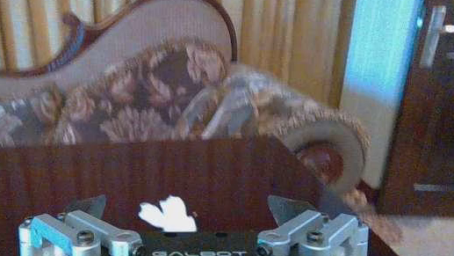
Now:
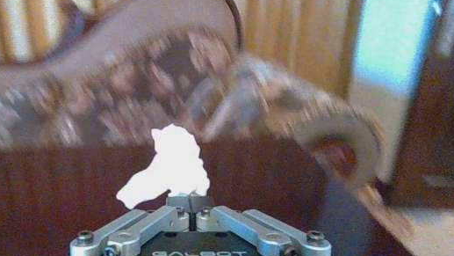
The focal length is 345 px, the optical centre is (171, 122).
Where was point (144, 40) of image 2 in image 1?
[143, 51]
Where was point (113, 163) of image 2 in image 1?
[115, 157]
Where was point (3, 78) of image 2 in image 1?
[7, 88]
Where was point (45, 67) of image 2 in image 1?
[47, 77]
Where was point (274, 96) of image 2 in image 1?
[265, 103]
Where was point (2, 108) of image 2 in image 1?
[4, 115]
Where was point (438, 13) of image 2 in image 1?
[420, 26]
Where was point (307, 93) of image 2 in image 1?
[296, 101]
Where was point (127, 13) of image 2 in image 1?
[127, 26]
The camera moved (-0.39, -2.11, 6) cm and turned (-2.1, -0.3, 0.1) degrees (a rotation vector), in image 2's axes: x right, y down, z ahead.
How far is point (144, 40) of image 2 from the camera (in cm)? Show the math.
In image 1: (143, 51)
Lens distortion: small
Without the rotation = (143, 51) rotated by (2.1, 0.3, -0.1) degrees = (144, 38)
Shift in y = 38 − 40 = -2 px, too small to triangulate
Estimated depth ≈ 139.8 cm
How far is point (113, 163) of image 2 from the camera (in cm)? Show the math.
In image 1: (115, 157)
Lens distortion: small
Without the rotation = (115, 157) rotated by (2.1, 0.3, -0.1) degrees = (117, 144)
Shift in y = 144 − 163 = -19 px
Pixels from centre = 144 − 122 = 22 px
Depth = (focal length × move down − pixels from centre × move ahead) ÷ shift = (345 × (-2.11) − 22 × 6) ÷ (-19) = (-727.95 − 132) ÷ (-19) = -859.95 ÷ (-19) = 45.3 cm
